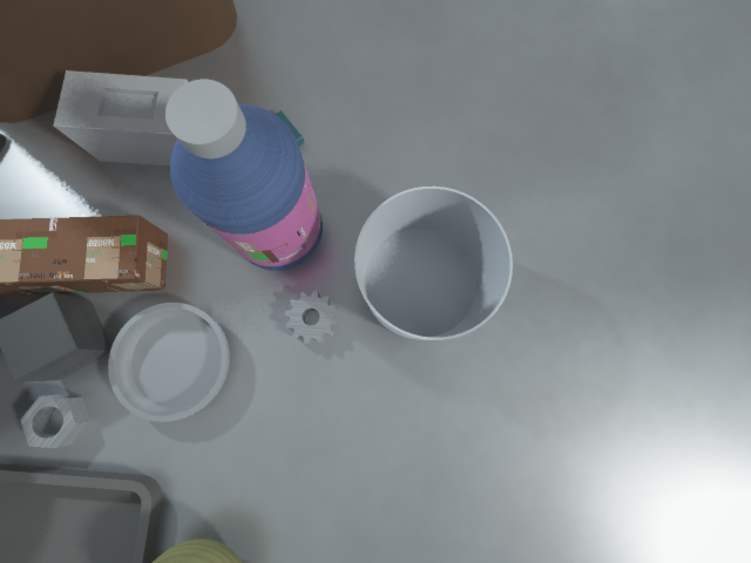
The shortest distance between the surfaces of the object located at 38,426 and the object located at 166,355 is 3 centimetres.
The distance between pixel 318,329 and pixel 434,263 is 10 centimetres.
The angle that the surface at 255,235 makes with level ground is 90 deg.
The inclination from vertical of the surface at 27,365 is 89 deg.
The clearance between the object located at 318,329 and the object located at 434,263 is 2 centimetres.
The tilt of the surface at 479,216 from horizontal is 87 deg.
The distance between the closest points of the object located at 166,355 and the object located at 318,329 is 4 centimetres.
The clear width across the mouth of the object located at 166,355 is 7 centimetres.
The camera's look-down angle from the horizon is 79 deg.
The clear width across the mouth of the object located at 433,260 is 9 centimetres.
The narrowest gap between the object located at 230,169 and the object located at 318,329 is 2 centimetres.
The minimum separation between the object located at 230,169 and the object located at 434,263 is 4 centimetres.
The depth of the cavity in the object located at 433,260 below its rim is 7 centimetres.
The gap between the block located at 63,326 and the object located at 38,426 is 1 centimetre.
